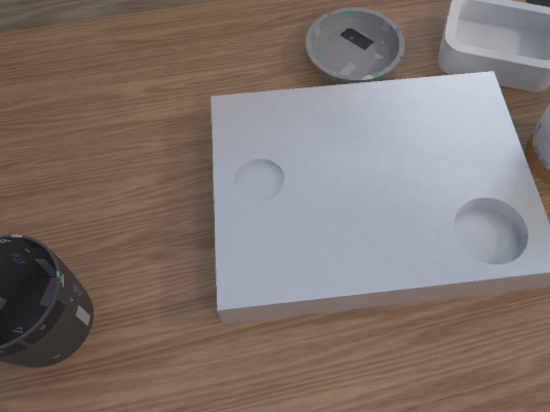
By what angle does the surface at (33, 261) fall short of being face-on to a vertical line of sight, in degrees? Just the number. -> 86
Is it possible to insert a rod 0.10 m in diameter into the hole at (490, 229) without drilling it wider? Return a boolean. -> false
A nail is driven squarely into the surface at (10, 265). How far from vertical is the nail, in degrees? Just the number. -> 86
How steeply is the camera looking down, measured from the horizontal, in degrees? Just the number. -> 62
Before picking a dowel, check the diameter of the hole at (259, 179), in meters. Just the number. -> 0.03
